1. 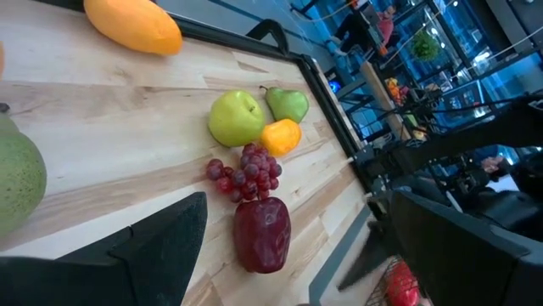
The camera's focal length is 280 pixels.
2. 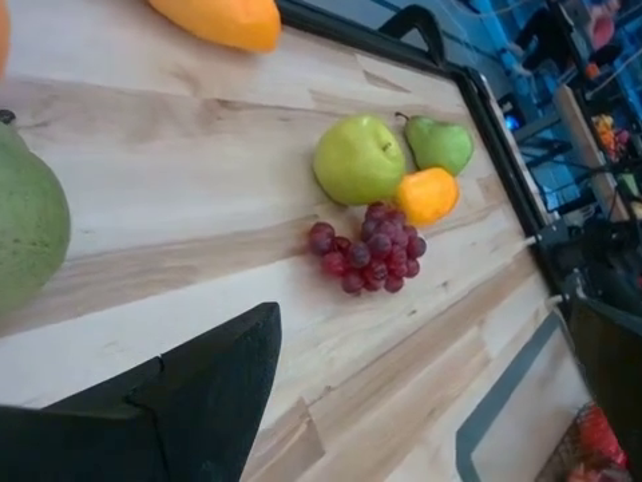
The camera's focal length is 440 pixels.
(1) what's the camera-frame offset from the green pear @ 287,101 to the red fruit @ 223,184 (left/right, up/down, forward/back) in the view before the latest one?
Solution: 0.085 meters to the left; 0.134 meters down; 0.182 meters back
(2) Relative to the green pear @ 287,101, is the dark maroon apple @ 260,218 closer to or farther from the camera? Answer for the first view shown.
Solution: closer
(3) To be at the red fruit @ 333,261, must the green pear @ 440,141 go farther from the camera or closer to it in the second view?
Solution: closer
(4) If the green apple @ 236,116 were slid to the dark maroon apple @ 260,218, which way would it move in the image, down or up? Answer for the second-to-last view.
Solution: down
